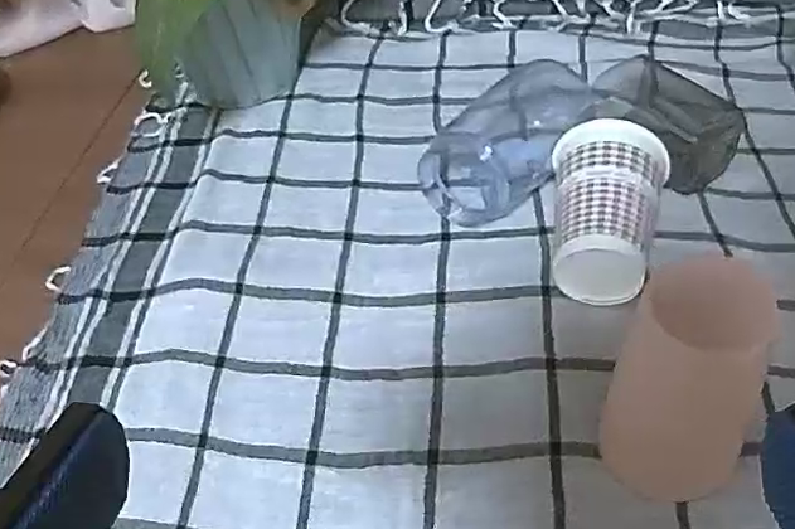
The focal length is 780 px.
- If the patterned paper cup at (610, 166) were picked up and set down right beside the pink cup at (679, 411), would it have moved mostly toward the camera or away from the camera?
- Toward the camera.
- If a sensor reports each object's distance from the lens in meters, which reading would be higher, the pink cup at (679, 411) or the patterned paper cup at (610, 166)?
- The patterned paper cup.
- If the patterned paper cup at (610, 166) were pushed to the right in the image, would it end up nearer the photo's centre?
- No.
